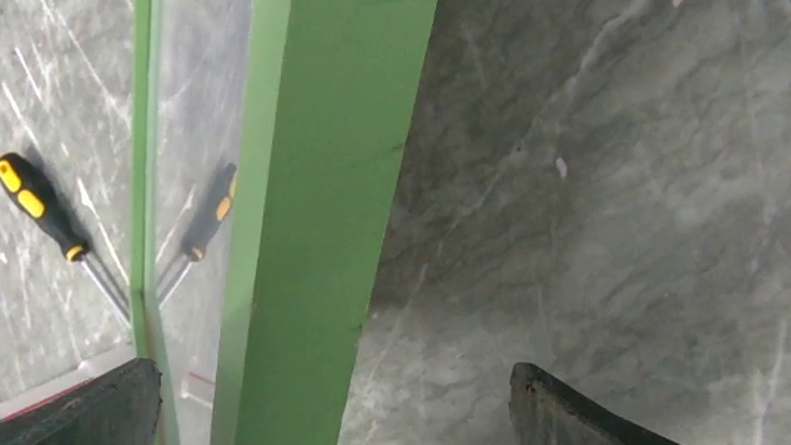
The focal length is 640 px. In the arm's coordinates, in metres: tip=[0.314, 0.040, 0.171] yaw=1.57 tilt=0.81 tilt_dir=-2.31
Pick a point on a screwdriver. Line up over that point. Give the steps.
Screwdriver: pixel (25, 182)
Spot straight below the gripper: (581, 229)
Gap right in the picture ≈ -0.418 m
Gap up in the picture ≈ -0.024 m (measured parallel to the ground, though from here the point appears above the landing spot)
Picture right, in the arm's axes = (cos(yaw), sin(yaw)) = (cos(1.57), sin(1.57)) = (0.001, 1.000)
Picture up, in the arm's axes = (-sin(yaw), cos(yaw)) = (-1.000, 0.001)
Move = gap right * picture right + gap up * picture up = -0.418 * (0.001, 1.000) + (-0.024) * (-1.000, 0.001) = (0.024, -0.418) m
New position = tip + move = (0.314, 0.040) + (0.024, -0.418) = (0.338, -0.378) m
Length of the move = sqrt(0.024^2 + (-0.418)^2) = 0.419 m
Lined up before moving (within 0.02 m)? 0.419 >= 0.02, so no
